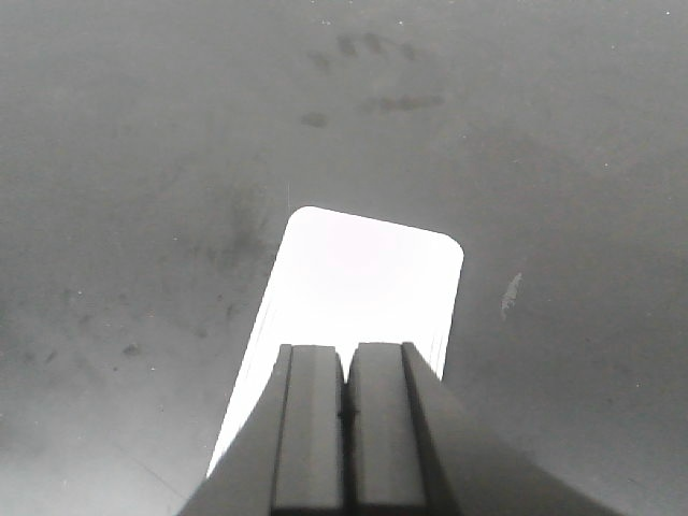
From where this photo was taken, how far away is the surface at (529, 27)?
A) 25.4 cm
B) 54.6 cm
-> B)
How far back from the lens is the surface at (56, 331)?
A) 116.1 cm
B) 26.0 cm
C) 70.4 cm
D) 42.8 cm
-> D)
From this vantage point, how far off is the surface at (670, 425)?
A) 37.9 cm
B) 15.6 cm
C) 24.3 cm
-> A)
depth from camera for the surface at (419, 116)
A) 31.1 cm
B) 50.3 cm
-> B)
